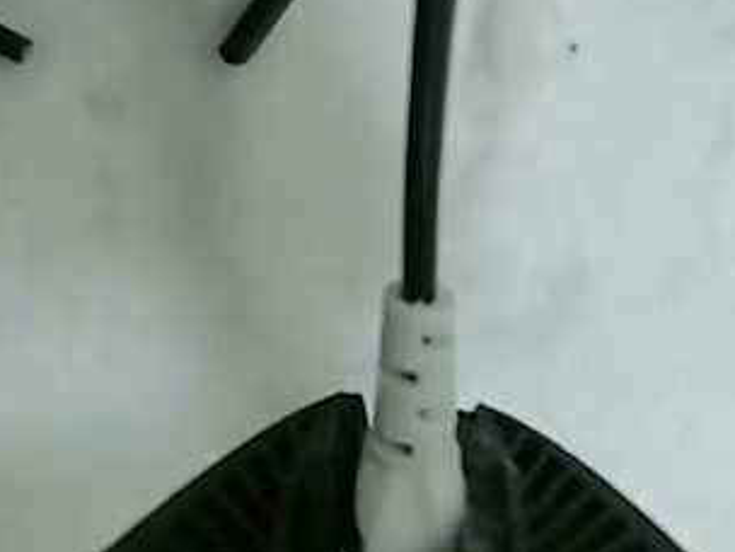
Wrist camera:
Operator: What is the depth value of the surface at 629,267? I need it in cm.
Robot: 14.2
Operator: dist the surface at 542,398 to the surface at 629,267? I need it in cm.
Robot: 2.1
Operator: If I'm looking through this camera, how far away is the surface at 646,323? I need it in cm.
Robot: 14.4
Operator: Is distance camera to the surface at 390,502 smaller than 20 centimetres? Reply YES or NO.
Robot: YES
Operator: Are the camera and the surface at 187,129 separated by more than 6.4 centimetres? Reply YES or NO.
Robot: YES
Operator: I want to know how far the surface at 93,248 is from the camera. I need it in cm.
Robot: 14.8
